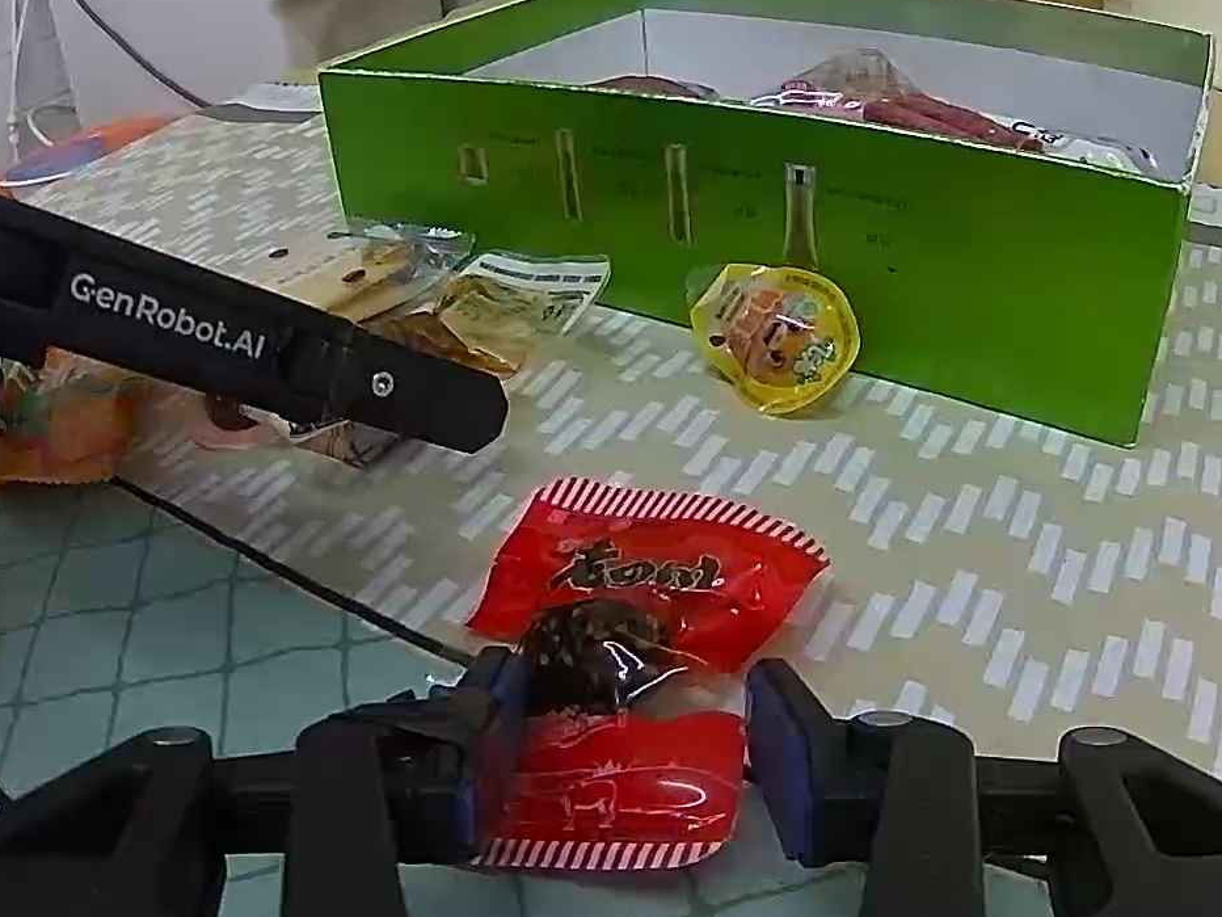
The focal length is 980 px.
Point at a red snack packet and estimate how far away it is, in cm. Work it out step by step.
Pixel: (719, 573)
Endpoints: (499, 553), (801, 595)
Size in pixels = sqrt((801 - 499)^2 + (595 - 553)^2) = 305 px
Physical size: about 5.1 cm
Depth = focal length * physical size / size in pixels = 980 * 5.1 / 305 = 16.4 cm
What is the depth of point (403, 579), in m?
0.20
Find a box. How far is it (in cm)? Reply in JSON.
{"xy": [1003, 277], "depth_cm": 21.4}
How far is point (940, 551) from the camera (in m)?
0.20
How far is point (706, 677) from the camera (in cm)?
14.7
